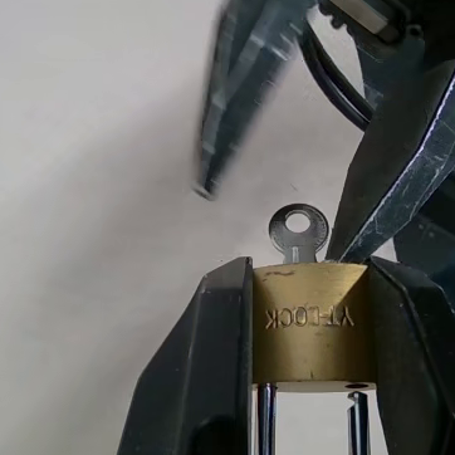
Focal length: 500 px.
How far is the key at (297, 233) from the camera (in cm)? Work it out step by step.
Actual size ≈ 1.3 cm
Edges: (269, 233), (328, 233)
Size in the image = 328 − 269 = 59 px
Distance from the camera = focal length × actual size ÷ size in the image = 500 × 1.3 ÷ 59 = 11.0 cm
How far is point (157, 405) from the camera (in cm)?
6.8
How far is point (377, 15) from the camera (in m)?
0.123
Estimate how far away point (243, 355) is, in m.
0.075
